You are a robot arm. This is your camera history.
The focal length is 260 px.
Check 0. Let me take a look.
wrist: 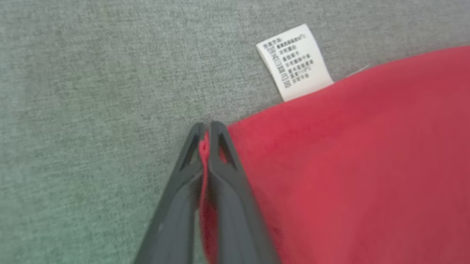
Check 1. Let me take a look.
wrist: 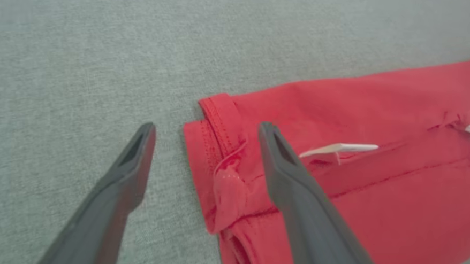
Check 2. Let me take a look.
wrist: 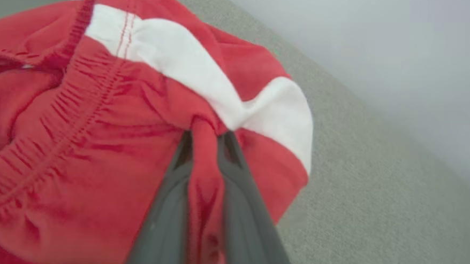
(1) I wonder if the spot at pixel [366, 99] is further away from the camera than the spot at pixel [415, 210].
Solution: yes
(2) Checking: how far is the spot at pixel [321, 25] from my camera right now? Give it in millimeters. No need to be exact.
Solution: 410mm
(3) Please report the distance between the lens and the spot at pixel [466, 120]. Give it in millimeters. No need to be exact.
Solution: 464mm
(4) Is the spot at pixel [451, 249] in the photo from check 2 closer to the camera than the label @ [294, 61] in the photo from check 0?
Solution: no
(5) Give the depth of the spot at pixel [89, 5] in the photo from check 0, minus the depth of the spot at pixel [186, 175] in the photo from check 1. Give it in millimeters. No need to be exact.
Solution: -70mm
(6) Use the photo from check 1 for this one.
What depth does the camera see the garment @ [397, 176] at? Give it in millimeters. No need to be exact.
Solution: 218mm
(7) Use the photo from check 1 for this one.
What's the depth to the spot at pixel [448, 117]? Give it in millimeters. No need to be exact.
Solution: 251mm
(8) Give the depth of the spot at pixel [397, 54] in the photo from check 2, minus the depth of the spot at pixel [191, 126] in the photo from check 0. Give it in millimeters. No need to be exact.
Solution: 314mm
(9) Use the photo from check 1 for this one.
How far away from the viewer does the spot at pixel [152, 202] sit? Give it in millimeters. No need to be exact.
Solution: 149mm
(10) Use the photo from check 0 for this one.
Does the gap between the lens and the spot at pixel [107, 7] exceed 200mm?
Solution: no
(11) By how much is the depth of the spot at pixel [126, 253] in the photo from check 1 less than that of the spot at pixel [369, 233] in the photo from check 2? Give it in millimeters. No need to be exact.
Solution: 116mm
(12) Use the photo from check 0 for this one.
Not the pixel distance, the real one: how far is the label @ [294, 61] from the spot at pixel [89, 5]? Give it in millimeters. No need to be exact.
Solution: 87mm
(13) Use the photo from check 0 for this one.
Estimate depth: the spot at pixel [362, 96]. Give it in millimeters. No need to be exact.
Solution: 129mm
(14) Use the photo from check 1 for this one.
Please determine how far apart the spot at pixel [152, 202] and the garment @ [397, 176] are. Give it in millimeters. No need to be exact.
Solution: 188mm
